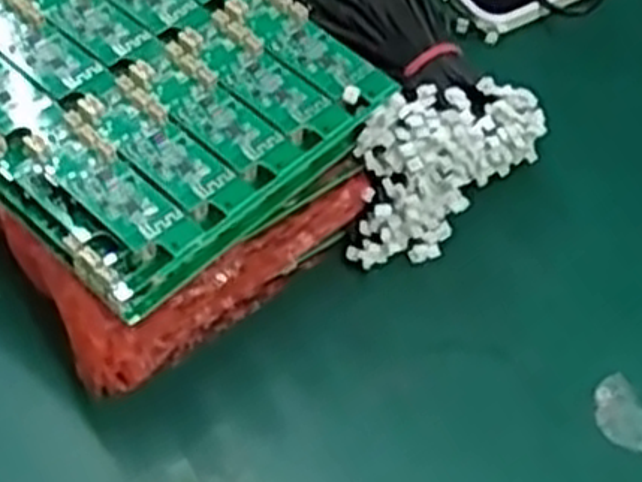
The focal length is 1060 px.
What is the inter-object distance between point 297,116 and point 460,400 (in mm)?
127

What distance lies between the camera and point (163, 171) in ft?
1.179

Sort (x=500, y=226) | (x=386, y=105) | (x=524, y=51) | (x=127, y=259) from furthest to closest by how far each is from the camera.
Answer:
(x=524, y=51) → (x=500, y=226) → (x=386, y=105) → (x=127, y=259)

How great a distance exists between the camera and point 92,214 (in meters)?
0.347

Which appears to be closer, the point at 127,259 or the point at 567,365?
the point at 127,259

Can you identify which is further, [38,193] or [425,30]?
[425,30]

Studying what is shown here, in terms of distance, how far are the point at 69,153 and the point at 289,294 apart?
11.7cm

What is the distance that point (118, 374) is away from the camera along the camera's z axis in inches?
15.12

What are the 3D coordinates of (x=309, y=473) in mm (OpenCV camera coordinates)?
(-5, 85, 391)

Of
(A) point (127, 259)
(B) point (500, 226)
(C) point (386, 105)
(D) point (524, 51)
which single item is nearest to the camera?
(A) point (127, 259)

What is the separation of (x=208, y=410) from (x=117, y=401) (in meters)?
0.035

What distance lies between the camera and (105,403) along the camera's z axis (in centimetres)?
39.5

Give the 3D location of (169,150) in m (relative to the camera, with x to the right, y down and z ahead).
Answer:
(-0.053, -0.031, 0.364)

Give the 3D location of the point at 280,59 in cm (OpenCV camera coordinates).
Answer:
(-1.5, -6.8, 39.4)

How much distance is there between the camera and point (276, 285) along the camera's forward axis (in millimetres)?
430

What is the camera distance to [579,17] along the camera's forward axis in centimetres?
52.3

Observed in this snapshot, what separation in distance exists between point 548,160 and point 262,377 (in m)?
0.159

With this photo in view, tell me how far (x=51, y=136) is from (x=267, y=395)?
0.420 feet

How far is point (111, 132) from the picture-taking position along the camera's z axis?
36.5 cm

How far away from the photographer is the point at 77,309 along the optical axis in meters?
0.369

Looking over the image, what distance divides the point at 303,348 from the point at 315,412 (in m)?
0.027

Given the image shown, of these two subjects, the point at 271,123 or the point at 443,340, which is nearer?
the point at 271,123

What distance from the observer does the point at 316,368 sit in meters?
0.417
